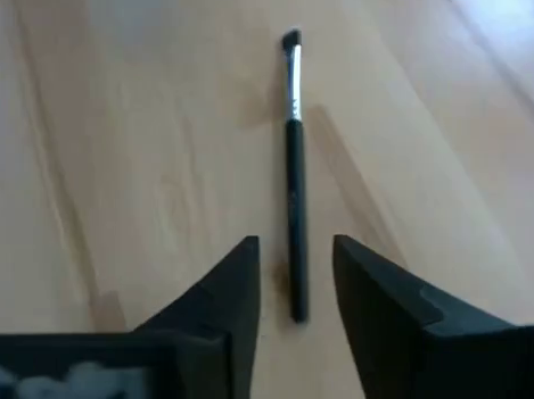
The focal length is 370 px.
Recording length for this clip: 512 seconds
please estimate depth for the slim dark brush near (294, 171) 160 mm from the camera.
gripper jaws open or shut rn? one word Open
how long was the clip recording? 512 seconds
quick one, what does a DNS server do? It translates domain names into IP addresses.
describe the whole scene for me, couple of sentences A slim brush with a black handle, a silver metal collar and dark bristles lies on a light wood surface. Two dark gripper fingers reach in from the bottom of the frame, one on each side of the handle's lower end. The image is a bit blurry and nothing else is lying on the surface.
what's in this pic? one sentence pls A gripper's view of a thin black-handled brush lying on a pale wooden surface.
